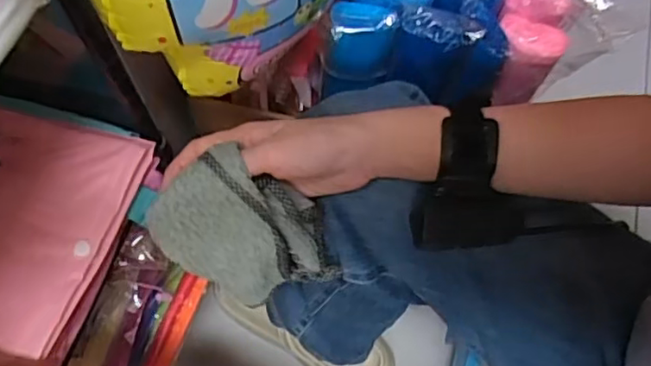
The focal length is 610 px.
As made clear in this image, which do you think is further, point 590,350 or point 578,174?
point 590,350

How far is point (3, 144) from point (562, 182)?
1.416ft

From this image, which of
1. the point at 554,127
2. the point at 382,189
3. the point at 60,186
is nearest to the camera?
the point at 554,127

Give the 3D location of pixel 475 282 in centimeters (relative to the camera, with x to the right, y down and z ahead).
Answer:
(11.0, 7.4, 45.2)

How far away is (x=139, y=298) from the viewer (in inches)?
25.88

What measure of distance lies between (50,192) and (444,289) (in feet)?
1.03

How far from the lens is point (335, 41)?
476mm

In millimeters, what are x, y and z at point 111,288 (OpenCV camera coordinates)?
(-218, 108, 627)

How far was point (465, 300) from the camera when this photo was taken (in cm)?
46.0

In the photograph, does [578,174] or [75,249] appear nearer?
[578,174]

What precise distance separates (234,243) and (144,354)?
14.29 inches

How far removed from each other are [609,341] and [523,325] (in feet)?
0.20

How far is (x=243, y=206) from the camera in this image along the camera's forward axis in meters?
0.40

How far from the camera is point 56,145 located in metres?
0.51

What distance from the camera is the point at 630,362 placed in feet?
1.37

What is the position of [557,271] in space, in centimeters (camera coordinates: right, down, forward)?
(16.9, 6.4, 44.6)

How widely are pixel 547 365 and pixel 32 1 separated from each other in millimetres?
426

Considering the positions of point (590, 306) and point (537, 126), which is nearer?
point (537, 126)

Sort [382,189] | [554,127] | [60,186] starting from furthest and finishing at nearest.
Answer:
[60,186]
[382,189]
[554,127]

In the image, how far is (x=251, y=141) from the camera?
0.40 meters

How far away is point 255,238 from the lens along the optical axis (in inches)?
16.03

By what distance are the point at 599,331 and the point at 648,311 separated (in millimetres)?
47

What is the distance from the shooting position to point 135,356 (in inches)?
26.38
